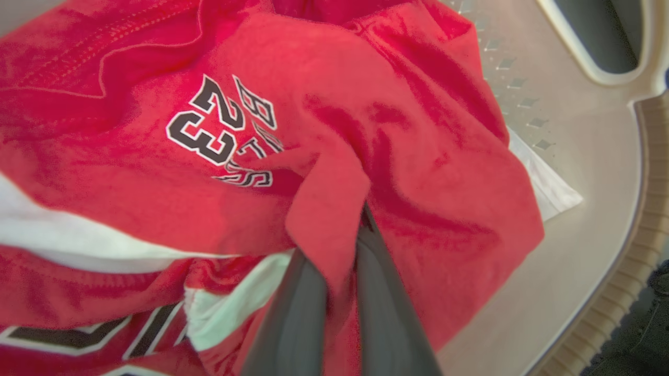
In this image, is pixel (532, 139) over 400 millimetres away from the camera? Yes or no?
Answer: No.
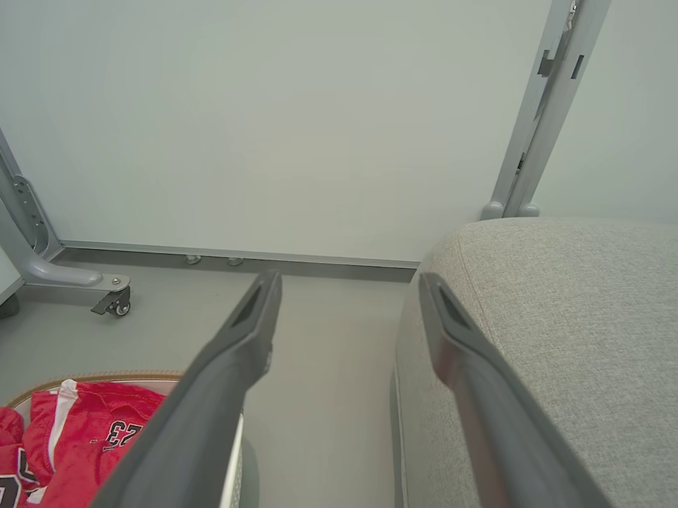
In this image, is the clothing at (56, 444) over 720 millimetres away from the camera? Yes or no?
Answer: No.
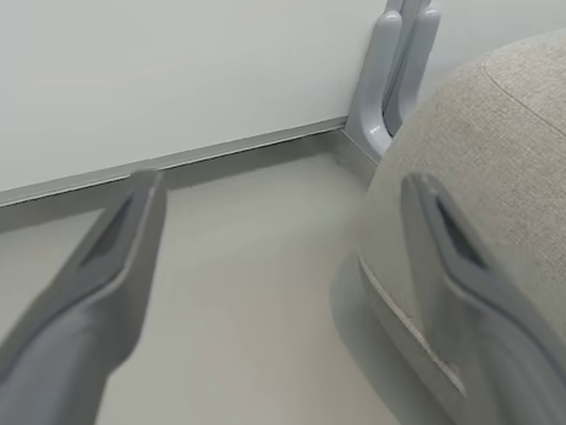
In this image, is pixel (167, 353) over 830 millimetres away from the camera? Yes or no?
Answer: No.
